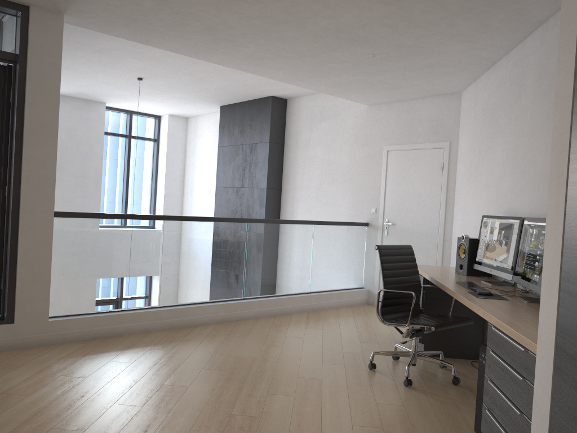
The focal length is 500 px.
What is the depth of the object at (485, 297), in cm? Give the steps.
Endpoints: (470, 294), (506, 298)
Actual size ≈ 24.1 cm
Size in pixels = sqrt((506 - 470)^2 + (298 - 294)^2) = 36 px
Depth = focal length * actual size / size in pixels = 500 * 24.1 / 36 = 334.7 cm
